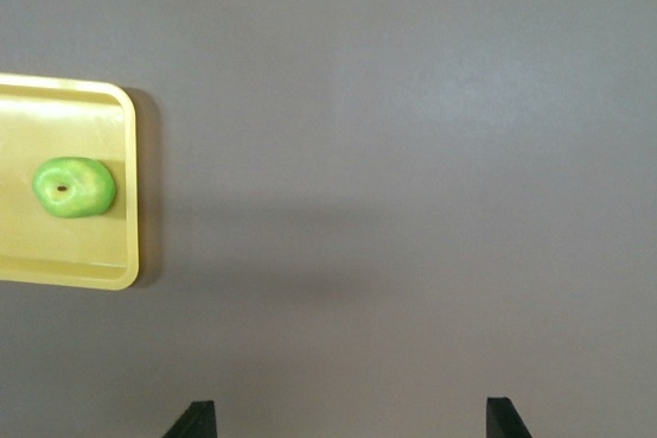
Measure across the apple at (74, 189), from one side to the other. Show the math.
True span ≈ 7.2 cm
Edge pixels: (74, 157), (74, 217)
Apparent span = 217 - 157 = 60 px
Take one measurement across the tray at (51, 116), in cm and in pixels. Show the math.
True span ≈ 26.4 cm
Edge pixels: (69, 80), (69, 285)
Apparent span = 285 - 80 = 205 px
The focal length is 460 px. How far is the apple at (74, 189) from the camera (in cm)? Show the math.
Depth = focal length * true span / apparent span = 460 * 7.2 / 60 = 55.2 cm
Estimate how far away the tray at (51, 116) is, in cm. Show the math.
Depth = focal length * true span / apparent span = 460 * 26.4 / 205 = 59.2 cm
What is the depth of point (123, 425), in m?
0.68
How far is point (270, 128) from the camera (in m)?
0.58
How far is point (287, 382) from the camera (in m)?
0.65
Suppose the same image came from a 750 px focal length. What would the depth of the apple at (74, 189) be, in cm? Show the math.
Depth = focal length * true span / apparent span = 750 * 7.2 / 60 = 90.0 cm
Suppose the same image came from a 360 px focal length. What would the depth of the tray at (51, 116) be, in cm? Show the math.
Depth = focal length * true span / apparent span = 360 * 26.4 / 205 = 46.4 cm
